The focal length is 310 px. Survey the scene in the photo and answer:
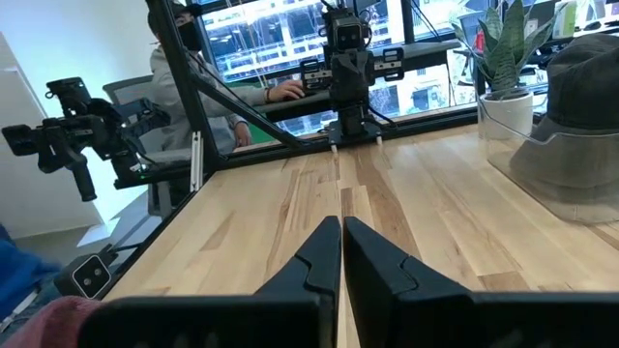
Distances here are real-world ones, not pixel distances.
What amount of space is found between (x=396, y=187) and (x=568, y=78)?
0.266m

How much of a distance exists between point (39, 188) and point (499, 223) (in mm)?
3926

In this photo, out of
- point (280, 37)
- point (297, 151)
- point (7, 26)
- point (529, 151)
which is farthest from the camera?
point (280, 37)

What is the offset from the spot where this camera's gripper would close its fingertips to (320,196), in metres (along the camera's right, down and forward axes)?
(-0.002, 0.020, 0.440)

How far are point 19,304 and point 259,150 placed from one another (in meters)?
0.536

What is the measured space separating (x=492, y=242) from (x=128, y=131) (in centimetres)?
84.1

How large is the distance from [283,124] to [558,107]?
91.7 cm

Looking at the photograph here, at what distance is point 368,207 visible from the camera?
1.574ft

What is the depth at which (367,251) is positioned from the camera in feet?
0.250

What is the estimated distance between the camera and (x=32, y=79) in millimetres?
2325

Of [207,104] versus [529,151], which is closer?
[529,151]

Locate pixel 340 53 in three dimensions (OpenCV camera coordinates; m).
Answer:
(0.047, -0.225, 0.579)

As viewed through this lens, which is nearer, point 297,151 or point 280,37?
point 297,151

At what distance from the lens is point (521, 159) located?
0.427 m

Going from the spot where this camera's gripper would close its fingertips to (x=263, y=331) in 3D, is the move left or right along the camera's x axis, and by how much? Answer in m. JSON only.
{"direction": "left", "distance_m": 0.016}

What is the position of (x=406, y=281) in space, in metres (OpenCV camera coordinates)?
(0.018, 0.021, 0.062)

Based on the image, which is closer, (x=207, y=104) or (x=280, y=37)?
(x=207, y=104)

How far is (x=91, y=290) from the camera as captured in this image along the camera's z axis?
0.394 meters

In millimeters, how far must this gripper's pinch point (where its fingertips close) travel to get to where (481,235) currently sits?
321

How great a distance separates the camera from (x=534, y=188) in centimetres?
42.5

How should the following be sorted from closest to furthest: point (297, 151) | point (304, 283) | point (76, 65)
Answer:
point (304, 283) → point (297, 151) → point (76, 65)

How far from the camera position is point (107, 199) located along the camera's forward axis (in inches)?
126.23

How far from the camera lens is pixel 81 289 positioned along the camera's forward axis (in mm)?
383

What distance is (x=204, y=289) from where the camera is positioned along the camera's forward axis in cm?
38.5

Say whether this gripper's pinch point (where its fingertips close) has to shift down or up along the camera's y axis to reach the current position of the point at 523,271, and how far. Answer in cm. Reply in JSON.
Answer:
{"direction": "down", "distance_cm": 7.6}

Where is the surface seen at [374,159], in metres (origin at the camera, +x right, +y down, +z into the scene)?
(0.123, -0.031, 0.649)

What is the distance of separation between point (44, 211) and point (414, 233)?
13.005 ft
